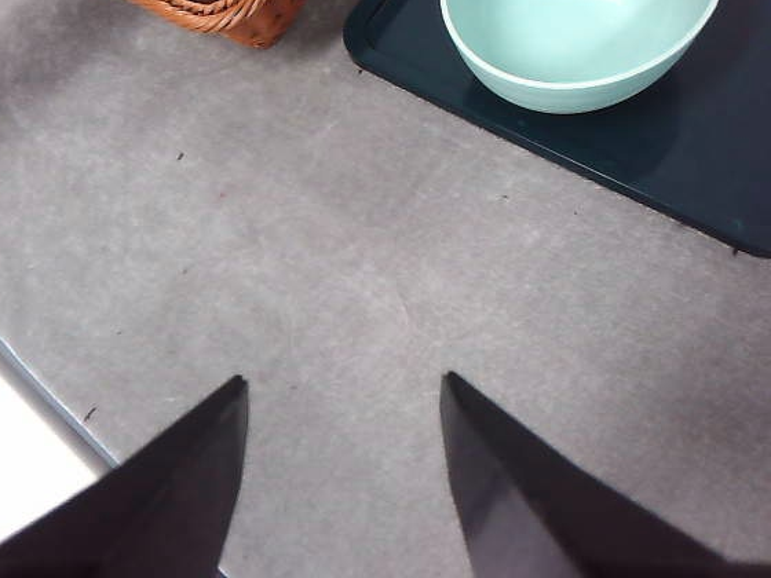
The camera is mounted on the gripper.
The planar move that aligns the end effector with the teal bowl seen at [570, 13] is 12.3 cm to the right and 6.8 cm up.
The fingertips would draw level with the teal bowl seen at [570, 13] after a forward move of 25.5 cm.
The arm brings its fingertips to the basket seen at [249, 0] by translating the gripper 4.9 cm to the left, 7.4 cm up and 25.1 cm forward.
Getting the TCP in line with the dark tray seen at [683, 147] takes 16.2 cm to the right and 0.8 cm up.
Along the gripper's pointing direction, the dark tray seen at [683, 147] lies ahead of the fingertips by 18.8 cm.
